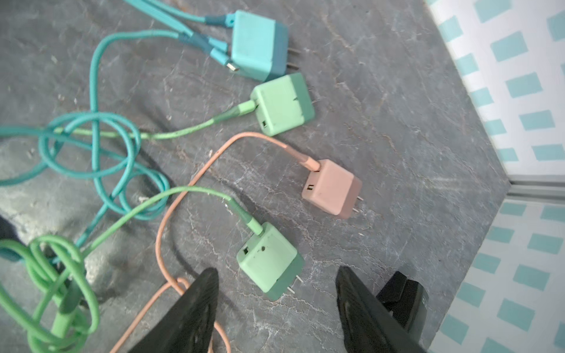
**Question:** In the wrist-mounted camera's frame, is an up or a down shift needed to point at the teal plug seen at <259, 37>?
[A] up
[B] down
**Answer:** A

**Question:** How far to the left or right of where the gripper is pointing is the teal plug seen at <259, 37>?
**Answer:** 1.6 centimetres left

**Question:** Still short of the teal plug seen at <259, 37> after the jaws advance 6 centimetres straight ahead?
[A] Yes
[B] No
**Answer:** A

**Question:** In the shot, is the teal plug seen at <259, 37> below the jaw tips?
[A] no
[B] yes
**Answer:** A

